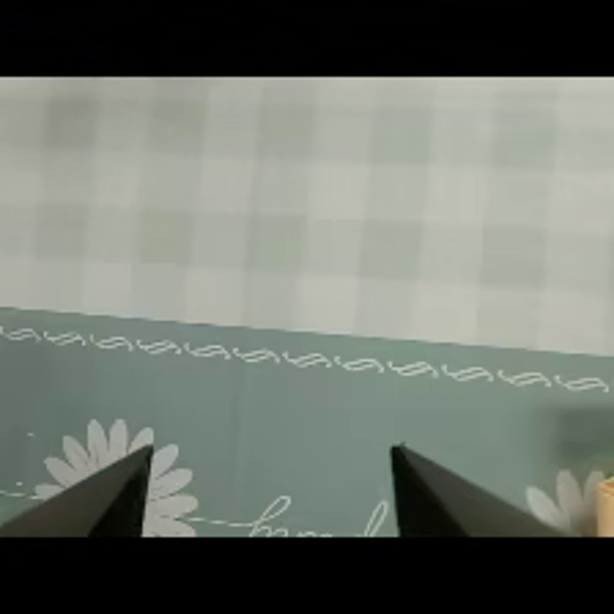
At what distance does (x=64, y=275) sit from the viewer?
45.6 cm

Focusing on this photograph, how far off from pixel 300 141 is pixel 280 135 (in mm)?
14

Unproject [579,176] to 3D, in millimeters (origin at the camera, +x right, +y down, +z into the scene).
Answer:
(201, -105, 405)

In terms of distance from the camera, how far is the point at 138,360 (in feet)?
1.46

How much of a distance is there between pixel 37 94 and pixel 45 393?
22.0 cm

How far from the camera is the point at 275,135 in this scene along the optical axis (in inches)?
17.15

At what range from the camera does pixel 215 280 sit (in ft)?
1.45

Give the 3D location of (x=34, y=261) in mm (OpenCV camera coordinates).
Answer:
(-170, -58, 460)

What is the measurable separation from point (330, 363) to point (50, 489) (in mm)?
219

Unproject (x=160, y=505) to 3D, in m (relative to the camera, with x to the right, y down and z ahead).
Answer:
(-0.074, 0.115, 0.439)

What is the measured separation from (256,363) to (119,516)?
0.900 feet

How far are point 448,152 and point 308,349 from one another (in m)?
0.16

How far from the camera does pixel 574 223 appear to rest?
402mm

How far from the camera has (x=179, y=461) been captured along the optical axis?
1.440ft

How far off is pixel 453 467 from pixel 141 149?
0.31 meters

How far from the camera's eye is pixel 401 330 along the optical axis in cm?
41.9

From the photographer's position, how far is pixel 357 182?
1.398 feet

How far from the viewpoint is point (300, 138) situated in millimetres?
433
